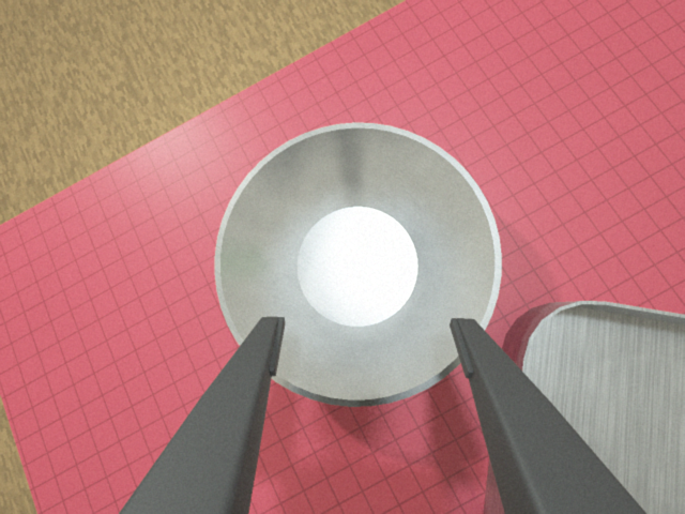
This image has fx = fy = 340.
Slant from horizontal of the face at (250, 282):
48 degrees
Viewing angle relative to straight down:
10 degrees
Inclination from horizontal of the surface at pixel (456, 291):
48 degrees
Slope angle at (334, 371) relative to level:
48 degrees
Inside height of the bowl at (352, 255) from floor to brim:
0.037 meters
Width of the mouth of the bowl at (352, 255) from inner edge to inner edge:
0.142 meters
